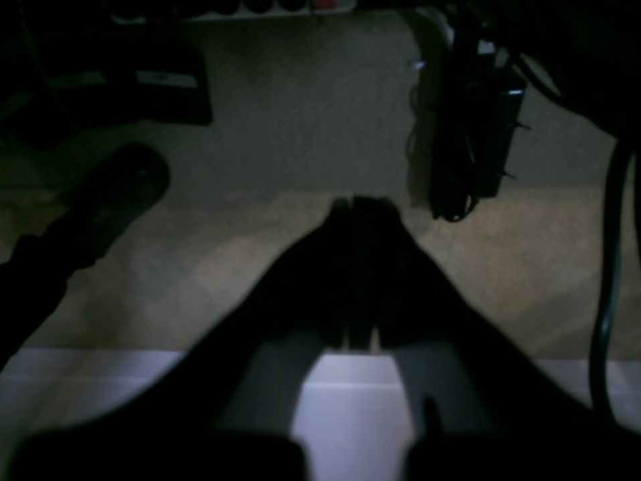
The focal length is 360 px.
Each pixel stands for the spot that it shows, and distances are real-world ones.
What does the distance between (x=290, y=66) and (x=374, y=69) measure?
110 millimetres

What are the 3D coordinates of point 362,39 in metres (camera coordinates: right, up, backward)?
(0.053, 0.250, -0.451)

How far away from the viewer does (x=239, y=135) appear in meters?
0.551

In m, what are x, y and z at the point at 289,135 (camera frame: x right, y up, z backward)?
(-0.044, 0.154, -0.541)

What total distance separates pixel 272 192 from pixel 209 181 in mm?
102

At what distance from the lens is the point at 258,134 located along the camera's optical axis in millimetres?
547

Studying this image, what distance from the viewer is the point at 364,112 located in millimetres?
507

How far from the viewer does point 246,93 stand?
1.669 feet

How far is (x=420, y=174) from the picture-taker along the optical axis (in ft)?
1.829

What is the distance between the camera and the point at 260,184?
0.600m

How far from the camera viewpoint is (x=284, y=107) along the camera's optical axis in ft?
1.692

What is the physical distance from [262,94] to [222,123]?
0.076 meters

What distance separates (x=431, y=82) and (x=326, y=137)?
0.164 metres

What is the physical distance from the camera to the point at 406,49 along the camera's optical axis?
1.479 ft
